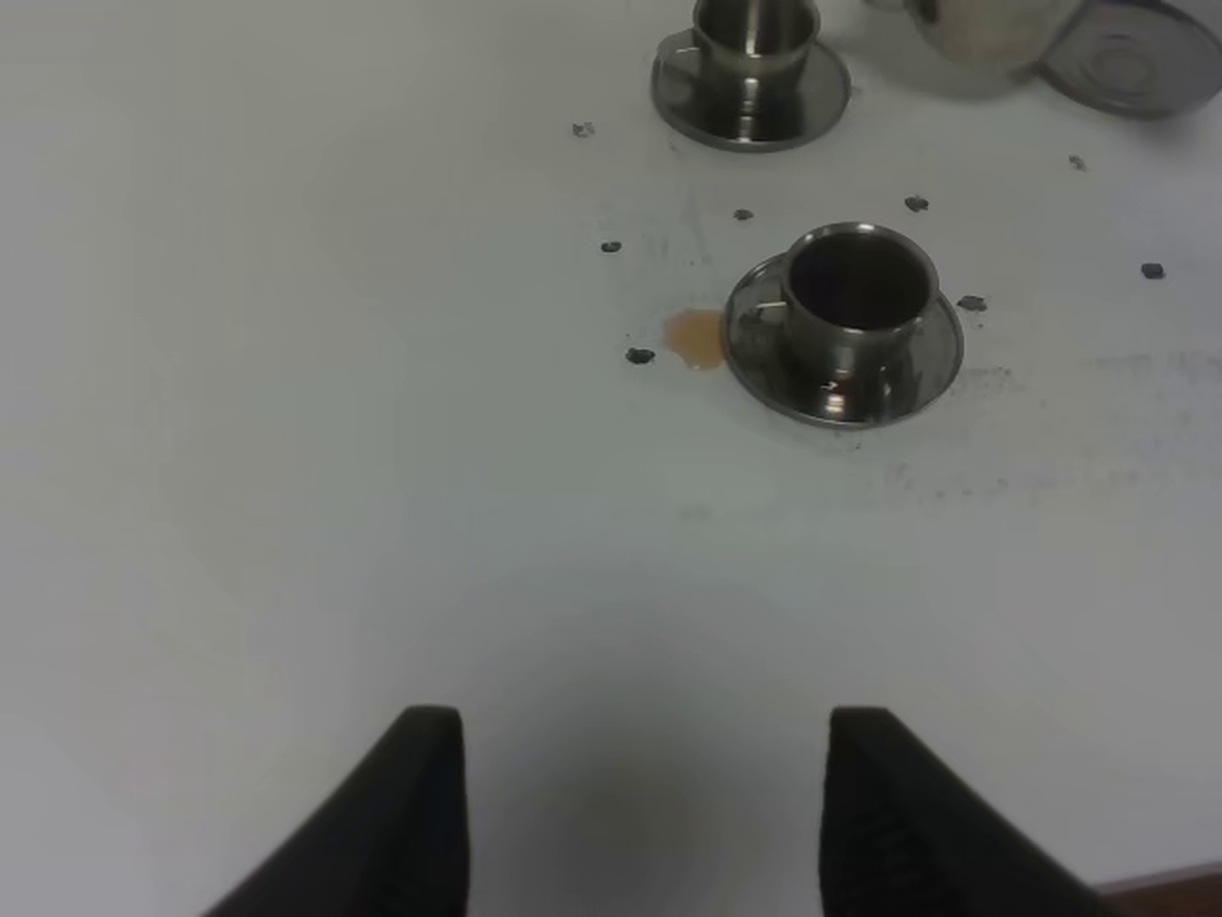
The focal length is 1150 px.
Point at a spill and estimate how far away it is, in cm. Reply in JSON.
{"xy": [694, 333], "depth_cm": 46.2}
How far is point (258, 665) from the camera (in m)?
0.373
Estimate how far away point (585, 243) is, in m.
0.490
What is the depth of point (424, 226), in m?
0.492
